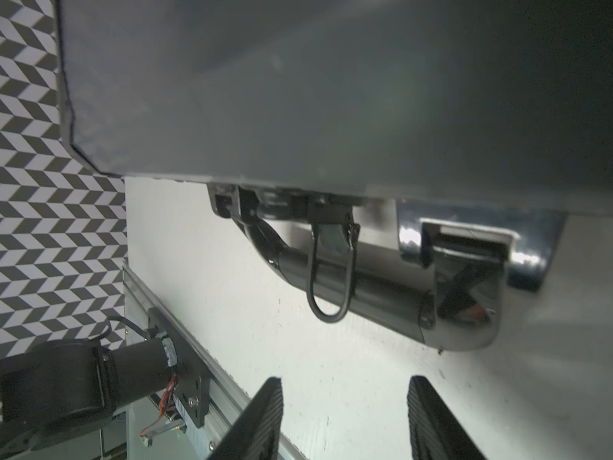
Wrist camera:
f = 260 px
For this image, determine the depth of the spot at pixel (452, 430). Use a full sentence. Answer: From the viewpoint of this photo, the spot at pixel (452, 430) is 5.9 cm away.
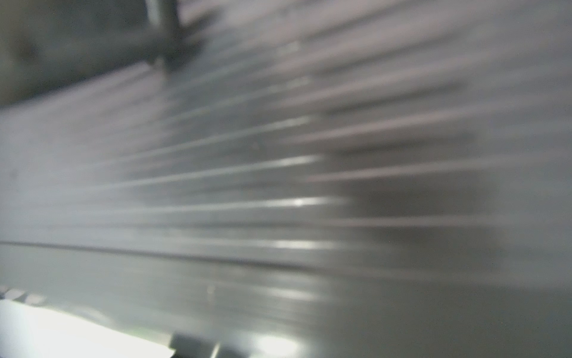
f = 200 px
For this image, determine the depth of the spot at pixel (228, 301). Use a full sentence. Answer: From the viewpoint of this photo, the spot at pixel (228, 301) is 12.3 cm away.
